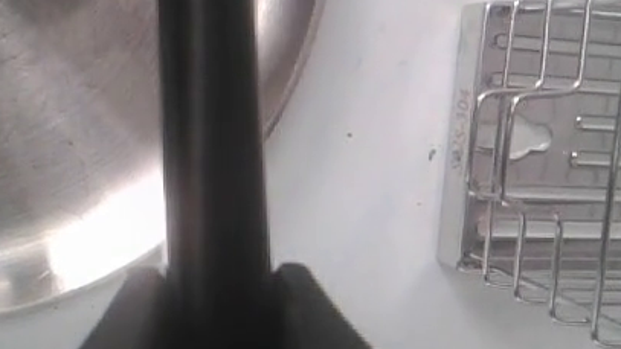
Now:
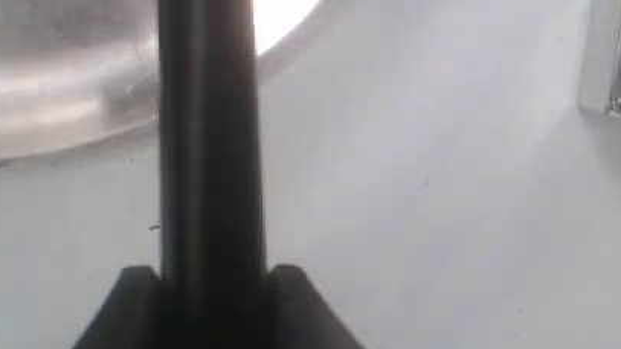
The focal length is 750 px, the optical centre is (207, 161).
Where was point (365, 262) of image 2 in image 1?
out of view
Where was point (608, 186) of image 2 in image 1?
[466, 323]
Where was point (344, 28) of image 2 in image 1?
hidden
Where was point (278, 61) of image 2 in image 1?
hidden
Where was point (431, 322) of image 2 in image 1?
out of view
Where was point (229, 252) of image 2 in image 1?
moved
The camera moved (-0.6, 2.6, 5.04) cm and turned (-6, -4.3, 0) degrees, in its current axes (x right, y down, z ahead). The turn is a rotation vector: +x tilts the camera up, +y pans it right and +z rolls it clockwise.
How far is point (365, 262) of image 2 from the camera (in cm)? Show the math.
In image 1: out of view, so can't triangulate
Depth ≈ 24.7 cm
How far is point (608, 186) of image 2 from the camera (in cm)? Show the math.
In image 1: (466, 323)
Lens distortion: small
With the camera's turn undone = (466, 323) rotated by (6, 4.3, 0) degrees = (526, 246)
Parallax in x = 526 - 608 = -82 px
Pixels from centre = 526 - 207 = 319 px
Depth = (focal length * move right - pixels from centre * move ahead) / parallax = (750 * (-0.6) - 319 * 5.04) / (-82) = (-450 - 1607.76) / (-82) = -2057.76 / (-82) = 25.1 cm
